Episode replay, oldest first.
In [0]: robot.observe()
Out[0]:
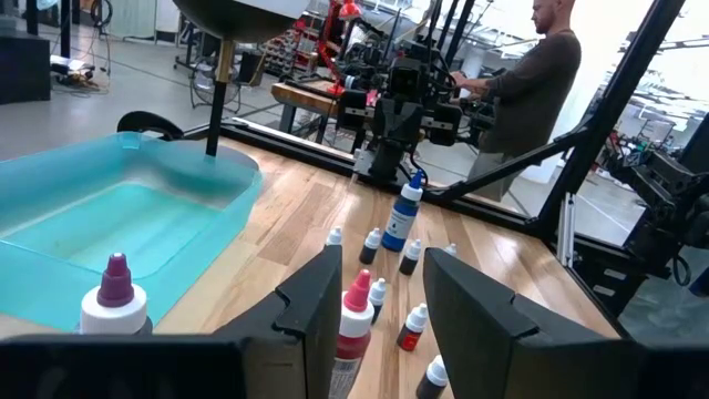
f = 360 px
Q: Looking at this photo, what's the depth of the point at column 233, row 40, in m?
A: 0.480
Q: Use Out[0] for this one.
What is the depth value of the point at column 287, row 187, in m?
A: 0.625
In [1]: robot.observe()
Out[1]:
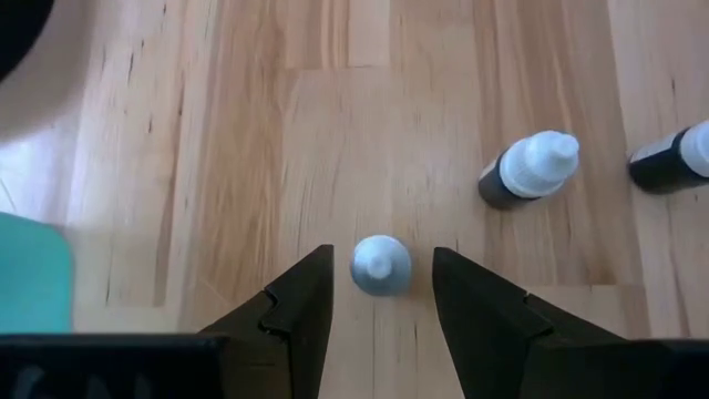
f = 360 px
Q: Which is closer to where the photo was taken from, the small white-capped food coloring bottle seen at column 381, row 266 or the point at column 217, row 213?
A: small white-capped food coloring bottle seen at column 381, row 266
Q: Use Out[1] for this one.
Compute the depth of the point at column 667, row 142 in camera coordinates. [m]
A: 0.115
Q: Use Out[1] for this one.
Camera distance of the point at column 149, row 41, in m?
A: 0.157
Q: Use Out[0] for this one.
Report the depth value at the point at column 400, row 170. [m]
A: 0.780
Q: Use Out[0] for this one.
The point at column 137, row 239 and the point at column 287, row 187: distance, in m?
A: 0.274
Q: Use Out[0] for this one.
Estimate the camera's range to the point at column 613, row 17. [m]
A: 2.813
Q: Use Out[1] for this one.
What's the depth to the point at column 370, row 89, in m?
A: 0.145
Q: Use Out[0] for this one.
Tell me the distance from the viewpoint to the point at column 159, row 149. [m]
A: 0.479
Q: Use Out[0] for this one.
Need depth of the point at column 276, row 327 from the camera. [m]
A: 0.060
